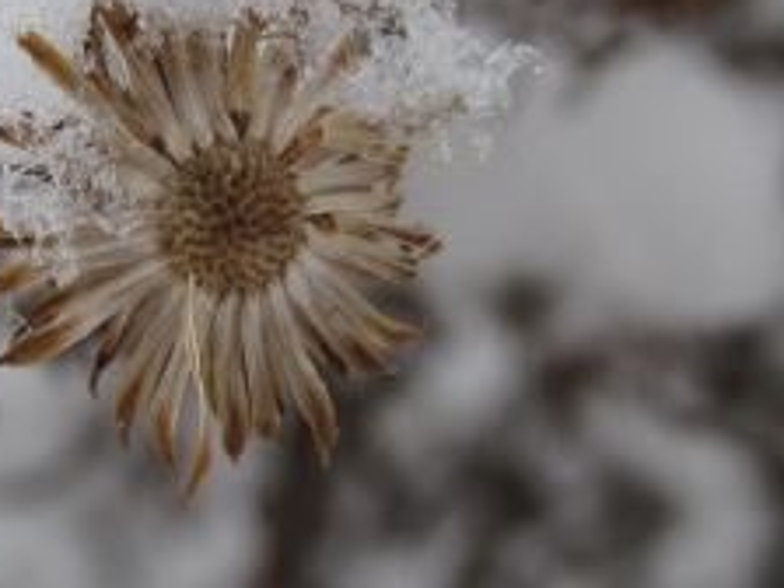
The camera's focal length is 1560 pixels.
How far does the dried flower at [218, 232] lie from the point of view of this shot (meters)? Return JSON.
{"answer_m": 0.050}
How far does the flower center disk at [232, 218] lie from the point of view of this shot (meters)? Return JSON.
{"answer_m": 0.050}
